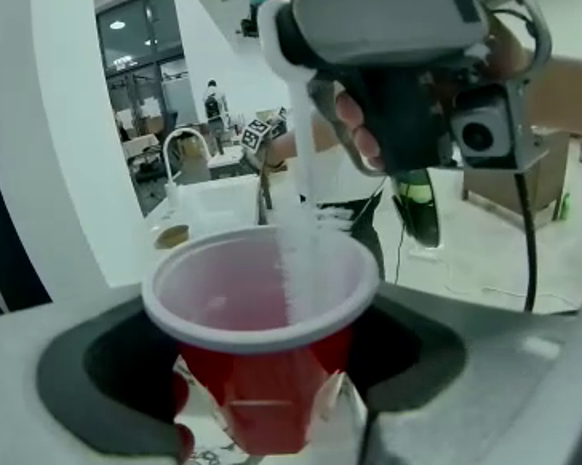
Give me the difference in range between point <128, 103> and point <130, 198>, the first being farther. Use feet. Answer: 10.8 feet
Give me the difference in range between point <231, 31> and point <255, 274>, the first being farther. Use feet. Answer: 10.9 feet
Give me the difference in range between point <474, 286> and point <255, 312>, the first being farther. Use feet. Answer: 4.6 feet
